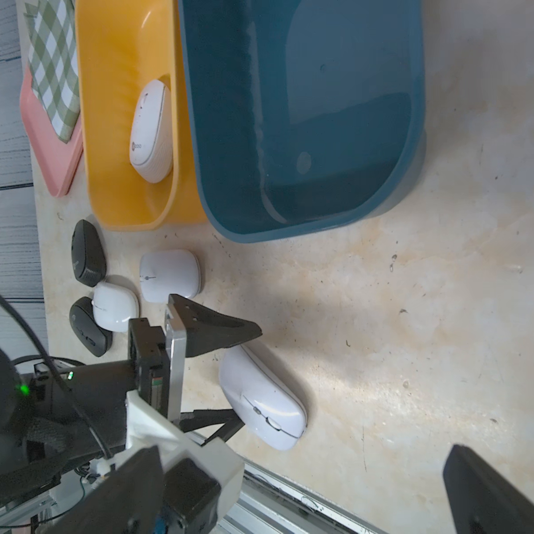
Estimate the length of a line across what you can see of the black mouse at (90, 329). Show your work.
Real span ~ 8.5 cm
Edge pixels: (74, 303), (105, 351)
Span in pixels = sqrt((105 - 74)**2 + (351 - 303)**2) = 57 px
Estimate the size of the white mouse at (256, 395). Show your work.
Real span ~ 10.1 cm
Edge pixels: (222, 360), (298, 439)
Span in pixels = sqrt((298 - 222)**2 + (439 - 360)**2) = 110 px
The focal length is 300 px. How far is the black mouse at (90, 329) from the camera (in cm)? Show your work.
Depth = focal length * real span / span in pixels = 300 * 8.5 / 57 = 44.7 cm
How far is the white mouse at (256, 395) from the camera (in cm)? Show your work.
Depth = focal length * real span / span in pixels = 300 * 10.1 / 110 = 27.5 cm
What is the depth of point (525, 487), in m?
0.183
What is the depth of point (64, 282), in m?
0.535
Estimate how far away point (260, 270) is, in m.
0.282
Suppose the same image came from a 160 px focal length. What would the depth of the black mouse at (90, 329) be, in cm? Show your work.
Depth = focal length * real span / span in pixels = 160 * 8.5 / 57 = 23.9 cm
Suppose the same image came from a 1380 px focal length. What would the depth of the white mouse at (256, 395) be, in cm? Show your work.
Depth = focal length * real span / span in pixels = 1380 * 10.1 / 110 = 126.7 cm
